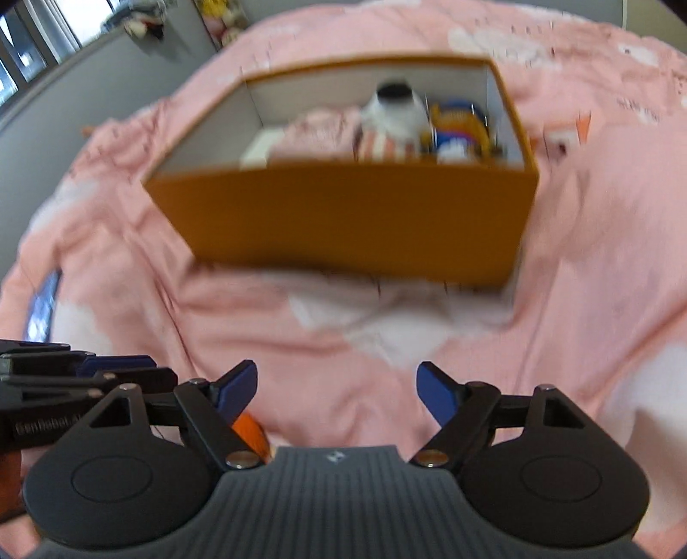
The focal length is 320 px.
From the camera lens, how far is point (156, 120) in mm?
533

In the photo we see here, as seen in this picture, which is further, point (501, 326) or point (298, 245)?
point (298, 245)

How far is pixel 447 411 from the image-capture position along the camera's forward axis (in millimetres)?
97

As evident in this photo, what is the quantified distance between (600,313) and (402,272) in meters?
0.151

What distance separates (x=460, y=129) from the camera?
0.267 m

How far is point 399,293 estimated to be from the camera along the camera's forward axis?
25.5 cm

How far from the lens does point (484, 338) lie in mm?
219

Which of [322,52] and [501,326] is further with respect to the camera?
[322,52]

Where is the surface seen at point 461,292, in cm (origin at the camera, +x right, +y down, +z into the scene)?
(9.8, 0.2, 24.4)

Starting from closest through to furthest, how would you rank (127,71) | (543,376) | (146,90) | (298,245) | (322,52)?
(543,376) → (298,245) → (322,52) → (127,71) → (146,90)

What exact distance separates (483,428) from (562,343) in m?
0.140

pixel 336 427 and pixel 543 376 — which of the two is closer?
pixel 543 376

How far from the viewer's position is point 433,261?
0.739ft

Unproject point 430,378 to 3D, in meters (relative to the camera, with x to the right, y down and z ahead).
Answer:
(0.036, 0.035, 0.119)

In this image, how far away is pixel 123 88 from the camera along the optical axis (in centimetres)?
108.3

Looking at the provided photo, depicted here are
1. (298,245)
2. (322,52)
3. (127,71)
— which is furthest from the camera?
(127,71)

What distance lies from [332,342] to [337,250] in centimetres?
7.1

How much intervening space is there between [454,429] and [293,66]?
0.386m

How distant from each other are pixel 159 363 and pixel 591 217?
34.6 centimetres

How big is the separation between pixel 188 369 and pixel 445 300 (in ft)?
0.728

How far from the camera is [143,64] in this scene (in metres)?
1.141

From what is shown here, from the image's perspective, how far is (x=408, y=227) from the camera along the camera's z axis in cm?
20.2

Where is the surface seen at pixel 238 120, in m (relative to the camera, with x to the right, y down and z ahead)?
(-0.120, -0.203, 0.335)
